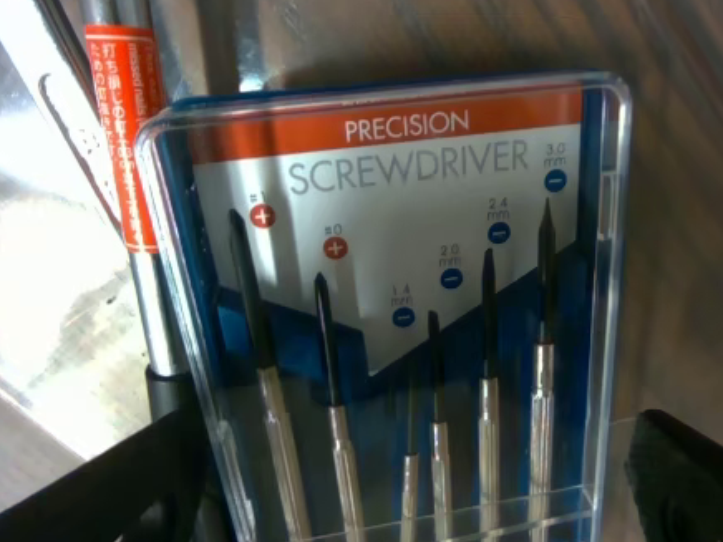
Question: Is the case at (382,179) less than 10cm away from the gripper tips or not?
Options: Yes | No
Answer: Yes

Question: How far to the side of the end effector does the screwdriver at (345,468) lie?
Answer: 1.1cm left

